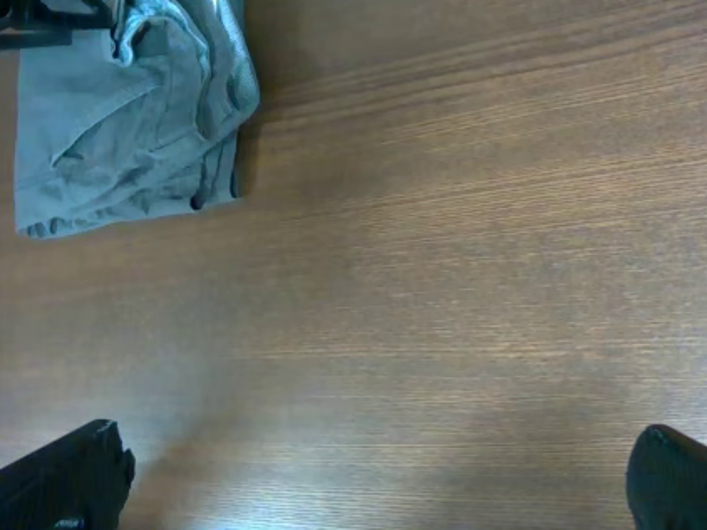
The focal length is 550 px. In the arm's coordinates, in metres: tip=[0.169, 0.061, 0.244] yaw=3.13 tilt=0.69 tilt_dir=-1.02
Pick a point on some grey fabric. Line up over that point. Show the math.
Grey fabric: pixel (138, 99)
Going straight down, the gripper lands at: (549, 364)
Gap right in the picture ≈ -0.319 m
Gap up in the picture ≈ 0.208 m
Picture right, in the arm's axes = (cos(yaw), sin(yaw)) = (cos(3.13), sin(3.13)) = (-1.000, 0.012)
Picture up, in the arm's axes = (-sin(yaw), cos(yaw)) = (-0.012, -1.000)
Move = gap right * picture right + gap up * picture up = -0.319 * (-1.000, 0.012) + 0.208 * (-0.012, -1.000) = (0.317, -0.212) m
Goal = tip + move = (0.169, 0.061) + (0.317, -0.212) = (0.486, -0.151) m
Distance to move = sqrt(0.317^2 + (-0.212)^2) = 0.381 m
Lined up to begin with (within 0.02 m)? 0.381 >= 0.02, so no
